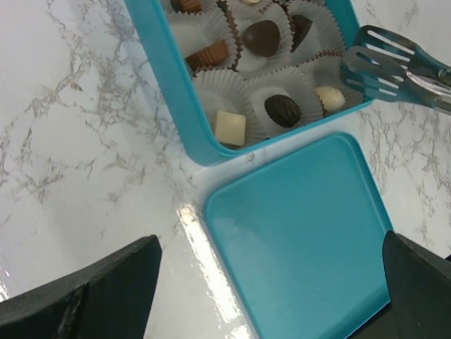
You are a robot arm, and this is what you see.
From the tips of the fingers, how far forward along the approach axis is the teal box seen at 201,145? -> 14.0cm
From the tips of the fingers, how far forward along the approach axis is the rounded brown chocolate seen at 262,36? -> 25.7cm
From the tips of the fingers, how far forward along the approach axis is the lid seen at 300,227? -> 13.9cm
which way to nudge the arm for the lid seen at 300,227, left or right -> right
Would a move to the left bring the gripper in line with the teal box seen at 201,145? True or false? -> true
